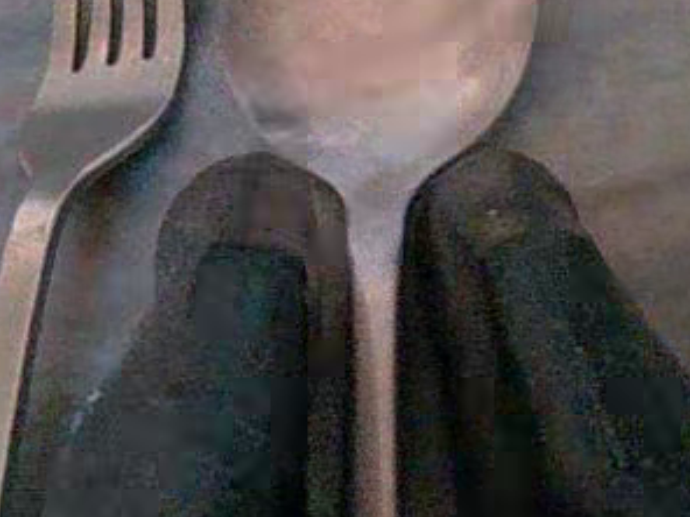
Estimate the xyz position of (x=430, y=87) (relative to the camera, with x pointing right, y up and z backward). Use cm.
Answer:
(1.0, 2.0, -11.2)

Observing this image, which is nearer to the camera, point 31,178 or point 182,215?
point 182,215

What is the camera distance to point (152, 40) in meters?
0.124

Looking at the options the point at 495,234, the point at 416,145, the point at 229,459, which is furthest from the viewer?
the point at 416,145

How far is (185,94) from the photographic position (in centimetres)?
11.9

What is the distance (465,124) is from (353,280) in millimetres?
27

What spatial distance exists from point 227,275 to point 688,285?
4.6cm

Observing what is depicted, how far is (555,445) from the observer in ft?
0.211

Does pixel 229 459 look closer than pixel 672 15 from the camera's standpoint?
Yes

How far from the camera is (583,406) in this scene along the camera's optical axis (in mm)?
65

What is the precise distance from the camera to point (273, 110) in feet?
0.378

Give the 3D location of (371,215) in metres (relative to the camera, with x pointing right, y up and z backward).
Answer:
(0.003, 0.005, -0.102)

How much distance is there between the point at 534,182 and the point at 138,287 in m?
0.045

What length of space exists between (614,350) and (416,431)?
20 mm

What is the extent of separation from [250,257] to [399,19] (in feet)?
0.161

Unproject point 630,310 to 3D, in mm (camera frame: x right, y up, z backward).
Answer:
(22, -4, -77)

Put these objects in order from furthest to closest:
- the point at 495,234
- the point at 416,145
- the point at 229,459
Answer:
the point at 416,145 → the point at 495,234 → the point at 229,459

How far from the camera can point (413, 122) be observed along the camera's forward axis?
0.360ft

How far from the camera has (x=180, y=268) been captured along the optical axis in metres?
0.079

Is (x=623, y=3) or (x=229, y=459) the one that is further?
(x=623, y=3)

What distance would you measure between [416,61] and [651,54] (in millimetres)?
27

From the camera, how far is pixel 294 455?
0.067 m

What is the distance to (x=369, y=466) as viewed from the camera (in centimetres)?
8.1
